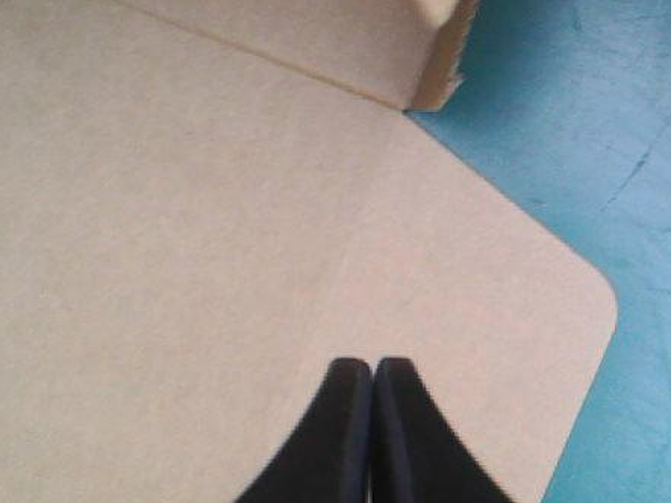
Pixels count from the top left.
distance from point x=280, y=488 to point x=312, y=276 (mm)? Reply in plain English.
=> I get 210 mm.
In terms of distance from the camera, does point x=312, y=276 exceed point x=403, y=405?
=> Yes
which is deeper point x=306, y=14 or point x=280, y=488
Reply in plain English.
=> It would be point x=306, y=14.
I want to know how far point x=190, y=405 is from the camera. Give it in mm. Reply in plain English.
=> 308 mm or so.
Give me the depth of point x=67, y=315. Give it in mm. Reply in plain English.
=> Depth: 319 mm.
How far are point x=562, y=306 and point x=306, y=14 from each other (mm)? Reply in plain English.
=> 146 mm
What's the distance to point x=562, y=306 from the camera position (mm)? Reply in plain English.
=> Point x=562, y=306 sits about 270 mm away.
